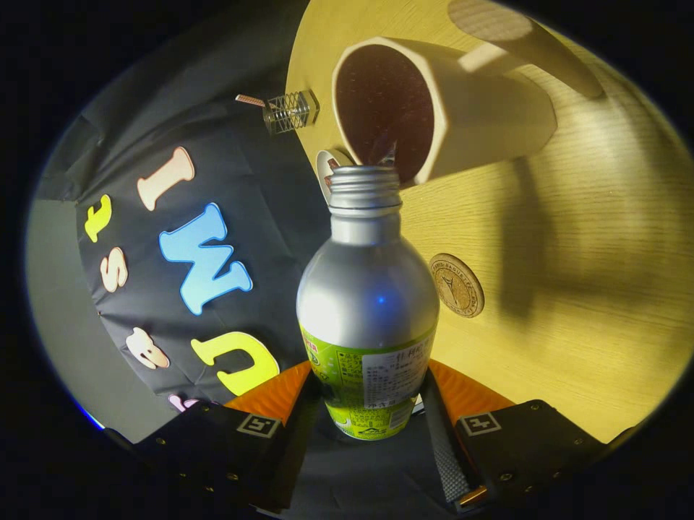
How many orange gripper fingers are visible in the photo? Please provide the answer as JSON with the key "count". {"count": 2}
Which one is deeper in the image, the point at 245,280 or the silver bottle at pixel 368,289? point at 245,280
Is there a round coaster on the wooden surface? Yes, a round coaster is lying on the wooden surface.
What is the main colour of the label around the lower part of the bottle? The label is mainly yellow-green.
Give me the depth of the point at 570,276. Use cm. 12.7
